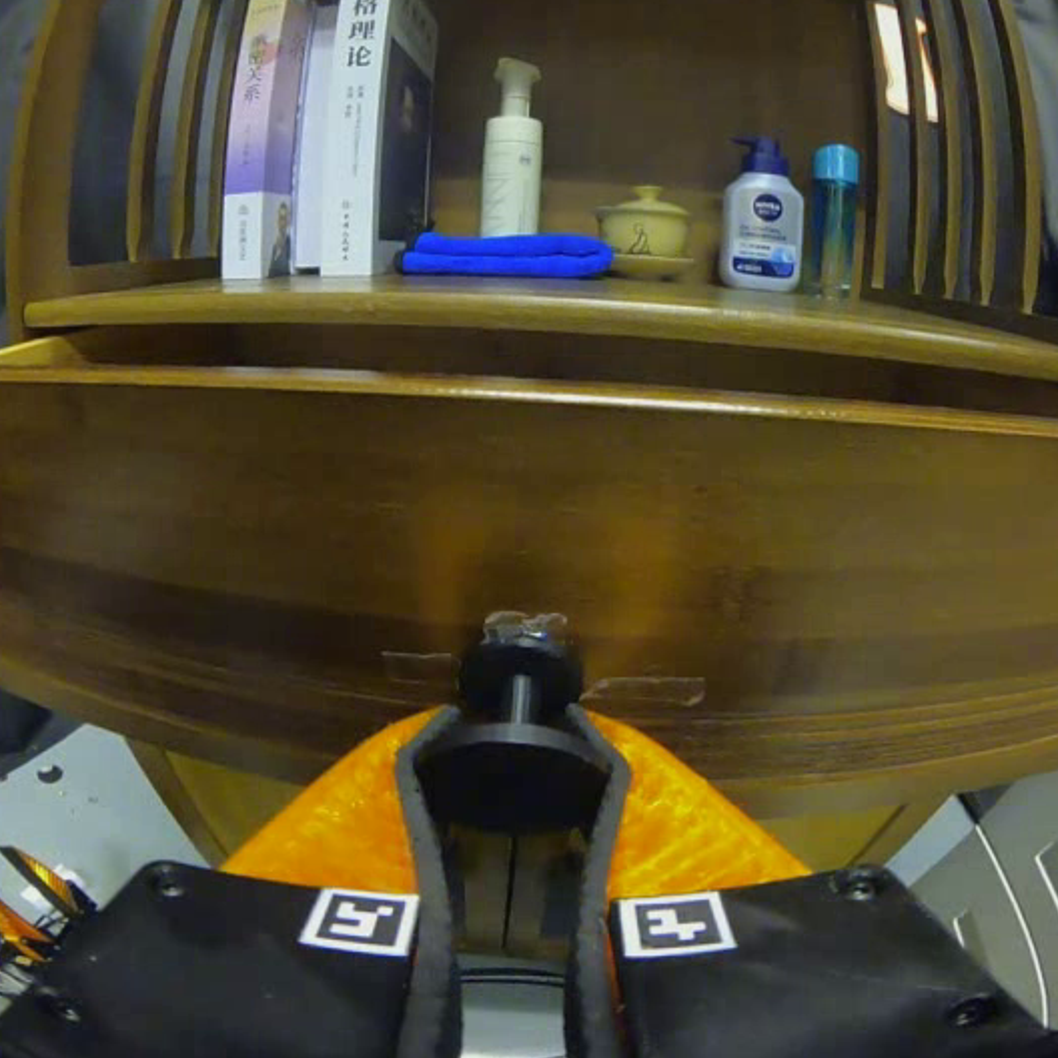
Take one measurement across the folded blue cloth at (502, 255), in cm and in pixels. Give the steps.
Physical size: about 13.9 cm
Endpoints: (401, 255), (612, 257)
Size in pixels = sqrt((612 - 401)^2 + (257 - 255)^2) = 211 px
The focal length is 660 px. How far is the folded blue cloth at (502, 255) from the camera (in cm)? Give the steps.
Distance from the camera = focal length * physical size / size in pixels = 660 * 13.9 / 211 = 43.5 cm
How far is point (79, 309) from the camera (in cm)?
25.4
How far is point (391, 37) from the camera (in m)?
0.343
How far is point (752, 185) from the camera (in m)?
0.441
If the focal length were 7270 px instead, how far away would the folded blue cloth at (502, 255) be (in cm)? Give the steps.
Distance from the camera = focal length * physical size / size in pixels = 7270 * 13.9 / 211 = 478.9 cm
